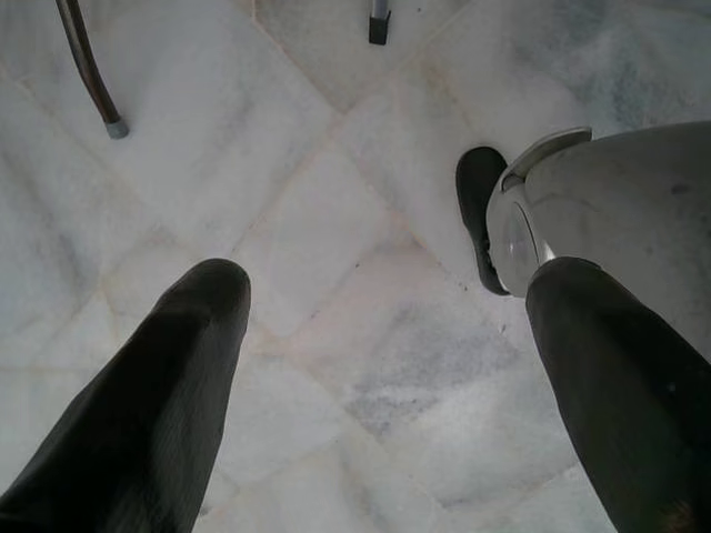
Prompt: From the camera's point of view, is the spot at 57,172 more than 1000 mm away? (yes/no)
Response: No

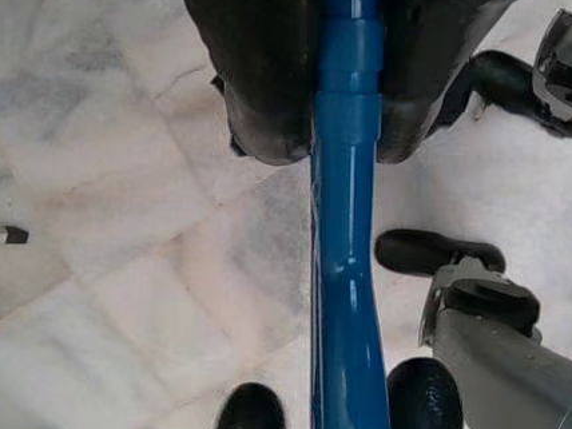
Prompt: From the camera's point of view, is the spot at 317,279 more than 41 mm away? (yes/no)
Response: Yes

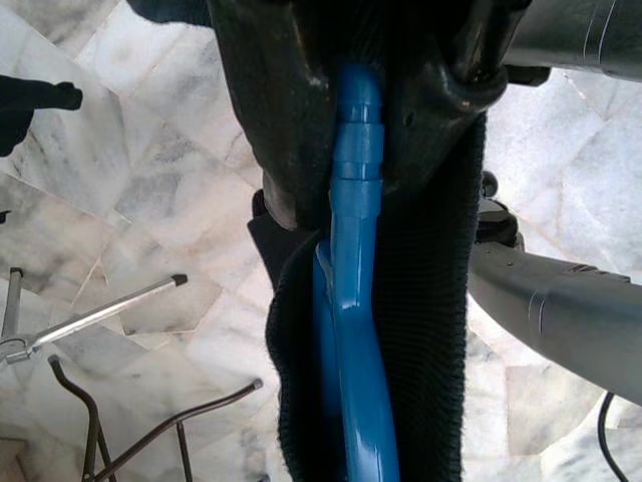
Prompt: From the camera's point of view, is the spot at 176,288 more than 2000 mm away? (yes/no)
Response: No

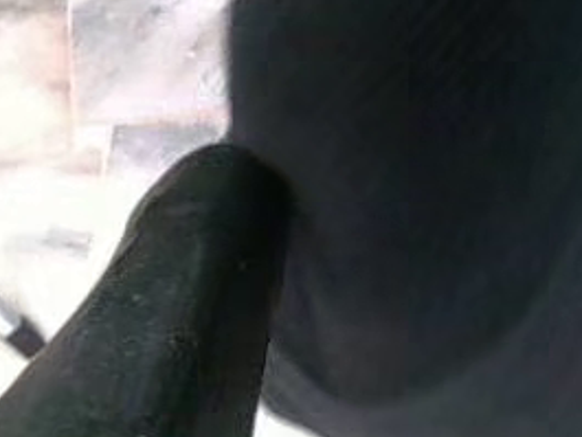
Prompt: From the camera's point of view, is the spot at 427,14 more than 31 mm away? (yes/no)
Response: Yes

